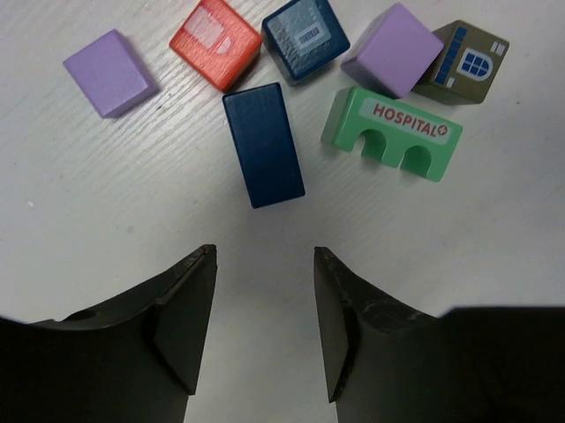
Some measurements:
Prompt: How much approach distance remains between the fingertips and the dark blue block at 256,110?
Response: 67mm

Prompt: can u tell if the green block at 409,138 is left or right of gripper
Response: right

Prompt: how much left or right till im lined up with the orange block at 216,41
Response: left by 21mm

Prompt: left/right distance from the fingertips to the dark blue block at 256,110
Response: left by 5mm

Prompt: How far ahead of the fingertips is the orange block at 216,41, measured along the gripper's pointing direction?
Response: 69mm

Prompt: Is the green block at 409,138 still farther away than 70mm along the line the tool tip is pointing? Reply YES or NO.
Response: NO

